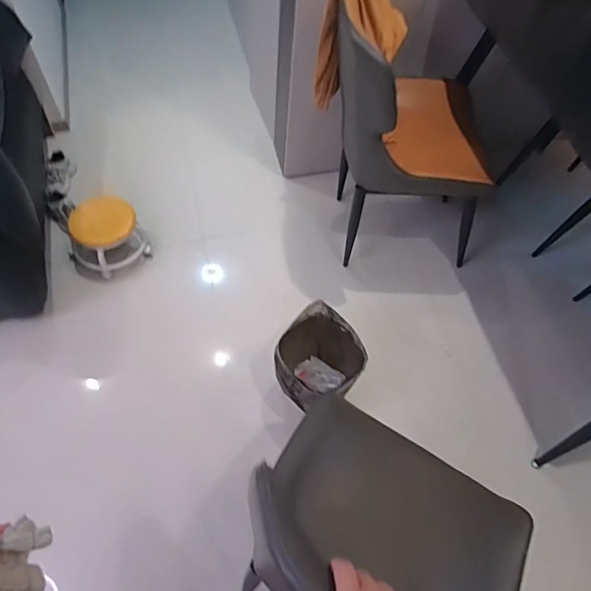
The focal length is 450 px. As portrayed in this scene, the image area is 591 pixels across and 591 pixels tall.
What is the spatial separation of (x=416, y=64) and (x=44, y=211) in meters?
1.49

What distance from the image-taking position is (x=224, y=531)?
4.279 feet

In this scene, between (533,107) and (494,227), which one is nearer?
(533,107)

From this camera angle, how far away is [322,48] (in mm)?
1421

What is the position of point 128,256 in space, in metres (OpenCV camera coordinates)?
(-0.648, -0.146, 1.719)

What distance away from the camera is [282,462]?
2.853 ft

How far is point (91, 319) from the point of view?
1.65 metres

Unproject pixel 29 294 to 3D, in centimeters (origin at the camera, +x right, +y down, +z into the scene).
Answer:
(-89.2, -0.2, 145.8)

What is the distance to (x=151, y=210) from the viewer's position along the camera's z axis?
184.2 cm

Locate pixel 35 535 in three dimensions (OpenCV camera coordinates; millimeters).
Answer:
(-291, 268, 458)

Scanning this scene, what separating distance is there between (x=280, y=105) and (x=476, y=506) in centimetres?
159.5

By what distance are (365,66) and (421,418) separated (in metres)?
1.14

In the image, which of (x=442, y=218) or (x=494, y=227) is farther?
(x=494, y=227)

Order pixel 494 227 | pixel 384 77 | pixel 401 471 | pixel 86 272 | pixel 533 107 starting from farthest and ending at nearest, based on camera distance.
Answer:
pixel 494 227 → pixel 533 107 → pixel 86 272 → pixel 384 77 → pixel 401 471

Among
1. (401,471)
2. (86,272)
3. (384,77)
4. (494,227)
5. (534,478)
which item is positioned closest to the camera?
(401,471)

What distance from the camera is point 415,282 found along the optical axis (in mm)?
1888

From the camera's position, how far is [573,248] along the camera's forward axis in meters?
1.84

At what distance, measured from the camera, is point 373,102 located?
124.7cm

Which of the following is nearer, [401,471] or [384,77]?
[401,471]

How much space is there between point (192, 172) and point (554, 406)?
1785 millimetres

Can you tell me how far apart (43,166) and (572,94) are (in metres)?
2.15

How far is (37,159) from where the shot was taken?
1.77 m

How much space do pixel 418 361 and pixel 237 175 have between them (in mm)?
1098
